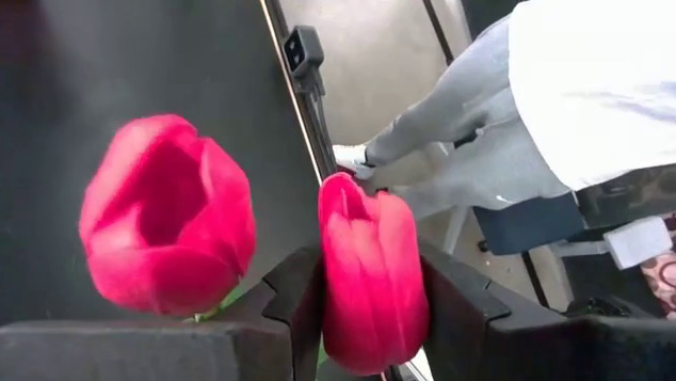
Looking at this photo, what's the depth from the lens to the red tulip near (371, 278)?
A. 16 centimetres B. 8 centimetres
B. 8 centimetres
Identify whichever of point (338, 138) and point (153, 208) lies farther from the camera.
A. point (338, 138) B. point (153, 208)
A. point (338, 138)
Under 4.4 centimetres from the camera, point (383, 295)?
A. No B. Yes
A. No
